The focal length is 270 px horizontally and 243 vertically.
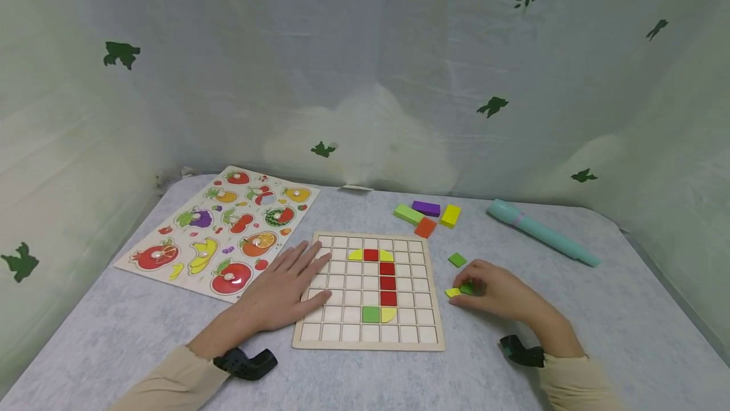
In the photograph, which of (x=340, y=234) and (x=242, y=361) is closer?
(x=242, y=361)

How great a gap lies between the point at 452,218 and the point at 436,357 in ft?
0.99

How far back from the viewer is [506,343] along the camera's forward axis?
403 millimetres

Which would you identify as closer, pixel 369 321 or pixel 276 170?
pixel 369 321

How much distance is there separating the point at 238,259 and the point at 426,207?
385 millimetres

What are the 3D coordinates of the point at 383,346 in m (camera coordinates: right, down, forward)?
(0.012, 0.229, 0.399)

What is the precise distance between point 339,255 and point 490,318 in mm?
278

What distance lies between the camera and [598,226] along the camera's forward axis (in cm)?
64.1

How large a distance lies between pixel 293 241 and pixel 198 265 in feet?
0.50

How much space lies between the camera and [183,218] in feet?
1.68

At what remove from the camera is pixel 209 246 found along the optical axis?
0.47 m

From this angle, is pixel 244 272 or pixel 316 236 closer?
pixel 244 272

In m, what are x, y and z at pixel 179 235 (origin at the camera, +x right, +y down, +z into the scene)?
(-0.347, 0.060, 0.484)

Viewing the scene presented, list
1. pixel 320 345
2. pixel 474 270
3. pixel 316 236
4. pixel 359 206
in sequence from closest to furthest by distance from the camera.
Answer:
pixel 320 345
pixel 474 270
pixel 316 236
pixel 359 206

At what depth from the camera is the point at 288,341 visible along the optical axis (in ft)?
1.28

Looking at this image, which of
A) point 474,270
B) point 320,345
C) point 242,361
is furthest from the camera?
point 474,270

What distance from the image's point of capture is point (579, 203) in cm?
71.1

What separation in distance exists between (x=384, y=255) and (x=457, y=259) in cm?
14.2

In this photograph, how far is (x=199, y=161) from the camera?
2.047 ft

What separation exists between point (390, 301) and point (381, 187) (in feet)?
1.08

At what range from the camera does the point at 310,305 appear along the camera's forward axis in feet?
1.34

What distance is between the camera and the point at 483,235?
58.2 centimetres

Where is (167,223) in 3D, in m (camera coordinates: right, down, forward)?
(-0.381, 0.036, 0.501)
